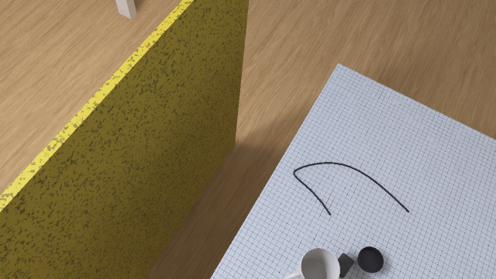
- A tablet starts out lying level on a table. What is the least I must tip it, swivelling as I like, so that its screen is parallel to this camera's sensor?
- 27 degrees
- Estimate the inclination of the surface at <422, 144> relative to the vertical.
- 90 degrees
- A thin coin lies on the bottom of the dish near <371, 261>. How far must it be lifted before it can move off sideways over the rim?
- 1.8 cm
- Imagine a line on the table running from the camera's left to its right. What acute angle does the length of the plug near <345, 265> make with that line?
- 50 degrees
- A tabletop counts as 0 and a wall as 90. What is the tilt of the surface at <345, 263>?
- 0 degrees
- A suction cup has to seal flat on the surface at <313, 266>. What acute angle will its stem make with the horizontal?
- 90 degrees
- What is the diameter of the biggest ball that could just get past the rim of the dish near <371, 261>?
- 5.6 cm
